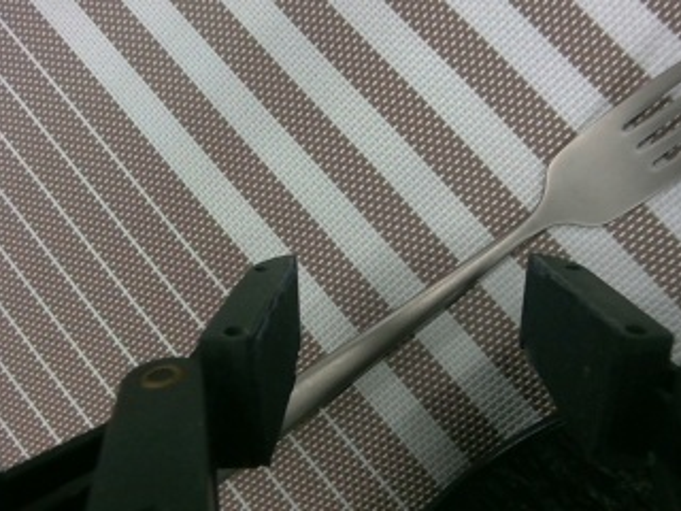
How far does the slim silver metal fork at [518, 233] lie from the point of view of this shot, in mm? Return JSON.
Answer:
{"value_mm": 125}
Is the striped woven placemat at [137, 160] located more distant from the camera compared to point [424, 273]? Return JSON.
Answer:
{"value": true}
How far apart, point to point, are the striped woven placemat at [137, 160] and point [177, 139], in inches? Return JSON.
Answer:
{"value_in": 0.6}
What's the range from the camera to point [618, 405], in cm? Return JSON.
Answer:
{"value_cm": 6.6}
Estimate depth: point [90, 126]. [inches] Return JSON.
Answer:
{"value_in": 6.3}
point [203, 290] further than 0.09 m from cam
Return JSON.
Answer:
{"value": true}
